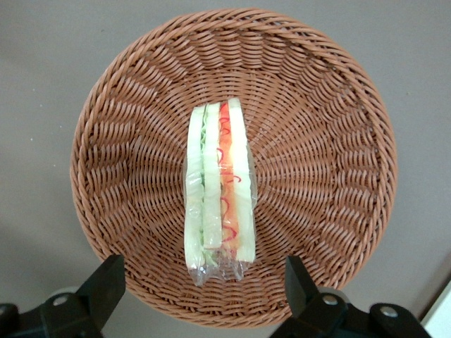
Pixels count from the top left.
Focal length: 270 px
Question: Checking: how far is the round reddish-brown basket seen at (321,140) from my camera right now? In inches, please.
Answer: 10.9 inches.

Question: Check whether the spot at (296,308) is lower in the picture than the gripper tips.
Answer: Yes.

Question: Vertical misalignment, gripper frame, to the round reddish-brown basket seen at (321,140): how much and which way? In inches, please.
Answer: Up by 2.6 inches.

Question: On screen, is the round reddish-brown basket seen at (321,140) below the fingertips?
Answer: No.

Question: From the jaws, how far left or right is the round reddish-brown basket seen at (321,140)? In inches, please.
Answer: Right by 4.3 inches.

